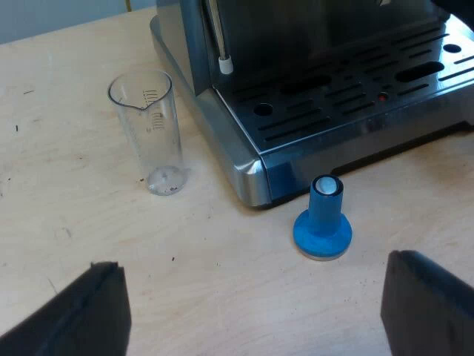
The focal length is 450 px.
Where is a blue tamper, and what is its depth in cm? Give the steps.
Location: (321, 229)
Endpoints: (294, 223), (343, 214)
Size in pixels = sqrt((343 - 294)**2 + (223 - 214)**2) = 50 px
Actual size ~ 4.4 cm
Depth = focal length * actual size / size in pixels = 450 * 4.4 / 50 = 39.6 cm
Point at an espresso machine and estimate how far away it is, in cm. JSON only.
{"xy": [300, 89], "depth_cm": 45.3}
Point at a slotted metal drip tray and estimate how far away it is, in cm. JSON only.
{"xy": [386, 74], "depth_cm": 45.7}
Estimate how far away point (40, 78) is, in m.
0.59
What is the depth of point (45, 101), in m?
0.56
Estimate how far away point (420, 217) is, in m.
0.41
